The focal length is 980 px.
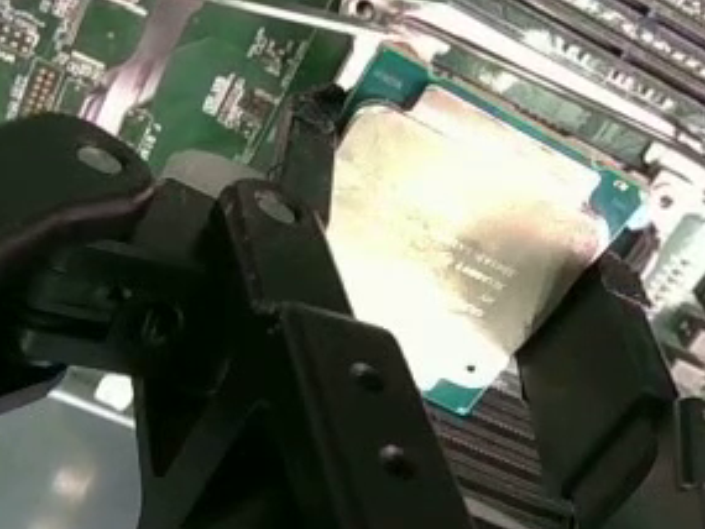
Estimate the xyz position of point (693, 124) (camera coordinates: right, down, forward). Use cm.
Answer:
(7.8, -3.2, 22.1)

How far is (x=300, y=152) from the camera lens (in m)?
0.14

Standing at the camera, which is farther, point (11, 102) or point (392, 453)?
point (11, 102)

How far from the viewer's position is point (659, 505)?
112mm

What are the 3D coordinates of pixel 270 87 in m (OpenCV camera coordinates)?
(-0.018, -0.039, 0.219)

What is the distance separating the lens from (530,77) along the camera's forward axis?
0.650ft

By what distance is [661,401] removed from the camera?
130mm

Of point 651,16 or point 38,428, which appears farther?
point 38,428

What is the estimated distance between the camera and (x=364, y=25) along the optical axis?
206mm

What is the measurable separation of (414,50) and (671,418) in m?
0.11

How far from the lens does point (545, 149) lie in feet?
0.54

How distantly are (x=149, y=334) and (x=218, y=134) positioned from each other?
4.63 inches

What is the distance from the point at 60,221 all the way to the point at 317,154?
5.2 centimetres

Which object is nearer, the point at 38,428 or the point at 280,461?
the point at 280,461

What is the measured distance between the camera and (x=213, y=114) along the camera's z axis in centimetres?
22.2

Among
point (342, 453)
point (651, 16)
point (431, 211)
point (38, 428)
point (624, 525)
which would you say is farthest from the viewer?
point (38, 428)

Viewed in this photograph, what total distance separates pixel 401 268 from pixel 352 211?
0.040 feet

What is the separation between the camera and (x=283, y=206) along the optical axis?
121 millimetres

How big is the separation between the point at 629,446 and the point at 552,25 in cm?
11.1

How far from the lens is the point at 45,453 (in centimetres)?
23.4

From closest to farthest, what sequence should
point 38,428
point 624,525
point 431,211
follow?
point 624,525
point 431,211
point 38,428

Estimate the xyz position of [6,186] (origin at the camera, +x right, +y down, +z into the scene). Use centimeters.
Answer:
(-3.4, -0.8, 9.8)
